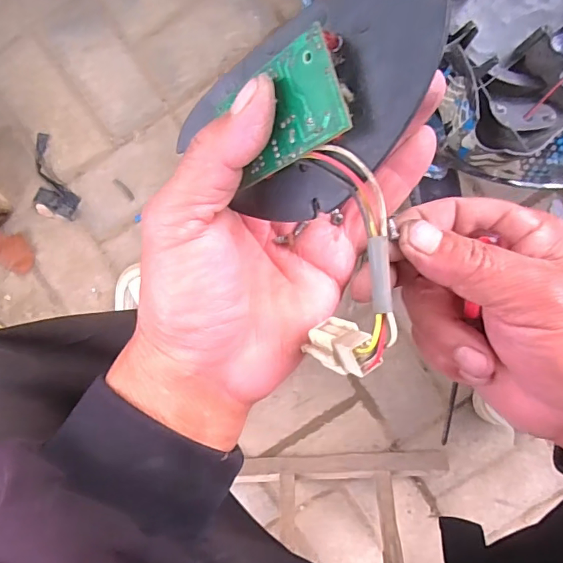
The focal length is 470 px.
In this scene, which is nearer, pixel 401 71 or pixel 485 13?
pixel 401 71

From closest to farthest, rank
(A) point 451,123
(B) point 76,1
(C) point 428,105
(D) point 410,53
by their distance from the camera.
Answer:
(D) point 410,53
(C) point 428,105
(A) point 451,123
(B) point 76,1

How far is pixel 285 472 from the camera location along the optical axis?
68.8 centimetres

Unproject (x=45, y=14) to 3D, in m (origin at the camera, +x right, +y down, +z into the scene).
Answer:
(-0.335, -0.378, 0.659)

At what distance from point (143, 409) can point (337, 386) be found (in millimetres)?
539

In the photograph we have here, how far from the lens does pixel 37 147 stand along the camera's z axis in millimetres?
673

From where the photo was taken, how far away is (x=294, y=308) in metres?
0.202

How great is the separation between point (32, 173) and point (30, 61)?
0.157m

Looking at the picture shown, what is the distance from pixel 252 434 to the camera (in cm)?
71.8

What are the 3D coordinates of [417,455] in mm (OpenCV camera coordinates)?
(203, 259, 694)

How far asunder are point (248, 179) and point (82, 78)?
1.973 ft

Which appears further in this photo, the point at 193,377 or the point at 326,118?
the point at 193,377

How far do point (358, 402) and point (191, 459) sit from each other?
1.779 ft

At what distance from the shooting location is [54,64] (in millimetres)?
662

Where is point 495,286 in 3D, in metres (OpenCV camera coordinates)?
(0.089, 0.002, 0.193)

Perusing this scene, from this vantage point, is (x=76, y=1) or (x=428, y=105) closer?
(x=428, y=105)

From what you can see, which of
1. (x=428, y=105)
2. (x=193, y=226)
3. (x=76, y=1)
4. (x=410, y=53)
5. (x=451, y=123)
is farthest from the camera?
(x=76, y=1)

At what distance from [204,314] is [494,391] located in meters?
0.150

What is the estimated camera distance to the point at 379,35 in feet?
0.506

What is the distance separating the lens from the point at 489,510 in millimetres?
717

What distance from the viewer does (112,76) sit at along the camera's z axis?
660 mm

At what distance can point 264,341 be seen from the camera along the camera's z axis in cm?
19.5

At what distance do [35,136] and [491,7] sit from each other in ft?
1.977
